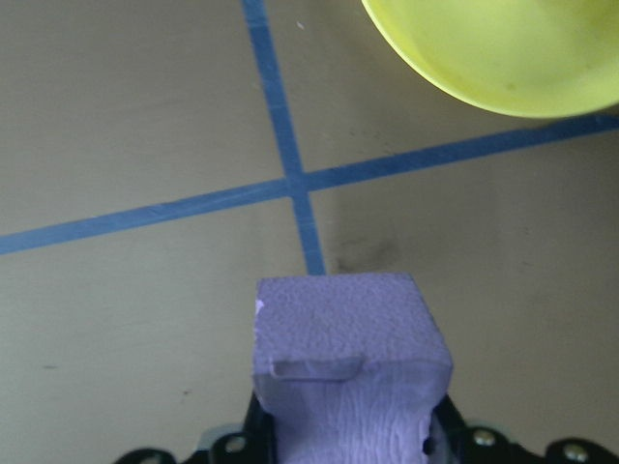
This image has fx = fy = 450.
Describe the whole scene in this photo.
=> A purple block sits between the dark jaws of a gripper at the bottom of the view, above a plain greyish-tan surface. Two strips of blue tape cross on the surface. Part of a round yellow object, which looks like a bowl or dish, shows in the upper right corner.
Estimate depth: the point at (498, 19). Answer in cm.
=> 20.7
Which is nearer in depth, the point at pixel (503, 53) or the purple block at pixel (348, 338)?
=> purple block
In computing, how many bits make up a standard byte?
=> A standard byte is made up of eight bits.
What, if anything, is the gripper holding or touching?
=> It appears to be holding a purple block.
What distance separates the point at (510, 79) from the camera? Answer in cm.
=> 21.3
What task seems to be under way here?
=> The gripper seems to be picking up and moving a block, possibly to put it in a container.
